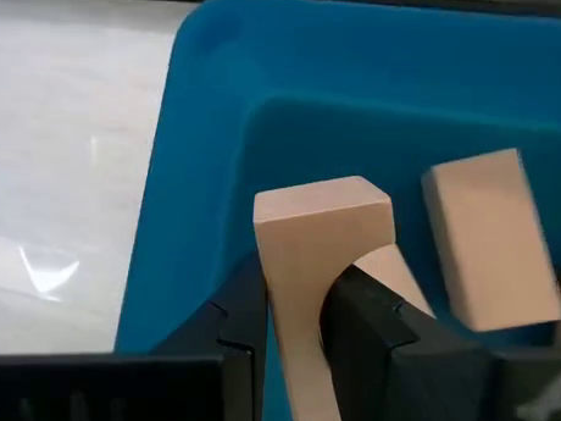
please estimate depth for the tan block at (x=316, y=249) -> Approximately 3.4 in.
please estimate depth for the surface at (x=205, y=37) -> Approximately 5.5 in.
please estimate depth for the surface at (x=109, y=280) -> Approximately 8.1 in.
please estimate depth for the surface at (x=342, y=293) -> Approximately 3.3 in.
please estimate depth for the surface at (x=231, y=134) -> Approximately 7.0 in.
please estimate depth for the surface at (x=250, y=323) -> Approximately 2.6 in.
